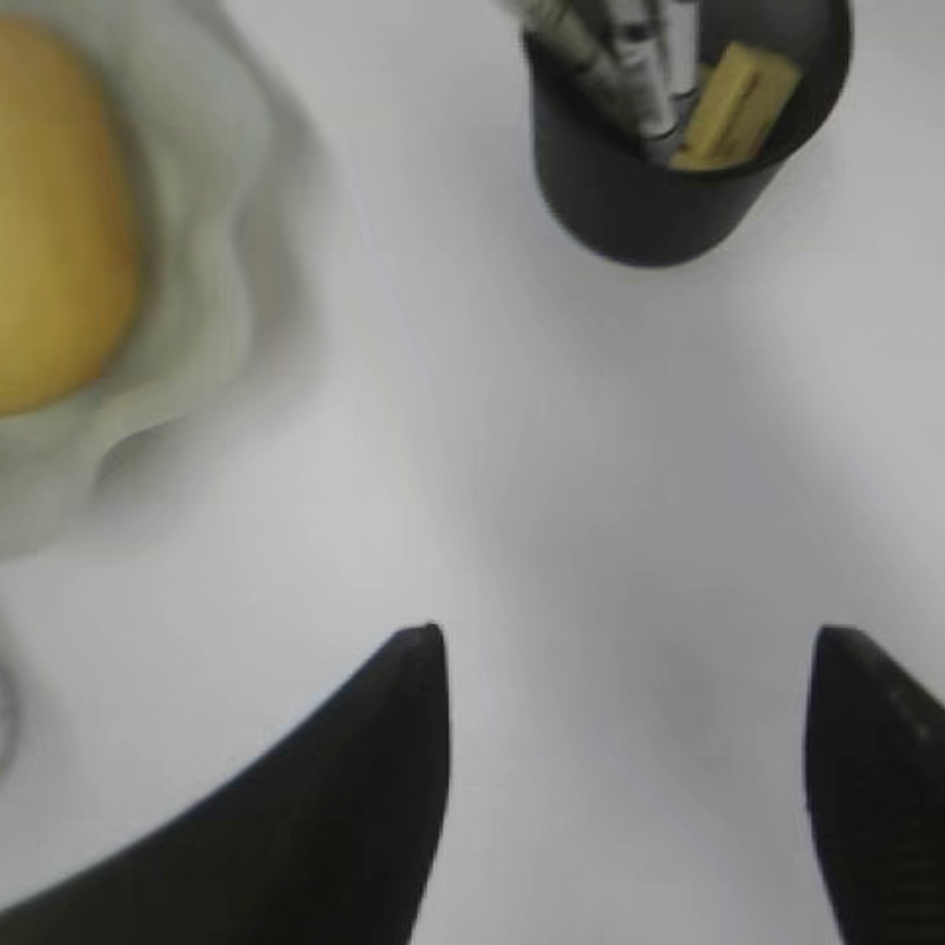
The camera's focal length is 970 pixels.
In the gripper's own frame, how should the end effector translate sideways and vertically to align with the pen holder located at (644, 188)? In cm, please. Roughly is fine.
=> right: 1cm, then up: 4cm
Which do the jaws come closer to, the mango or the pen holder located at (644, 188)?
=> the pen holder
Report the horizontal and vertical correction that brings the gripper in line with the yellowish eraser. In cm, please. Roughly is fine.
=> right: 3cm, then up: 6cm
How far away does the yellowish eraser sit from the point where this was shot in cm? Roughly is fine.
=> 27cm
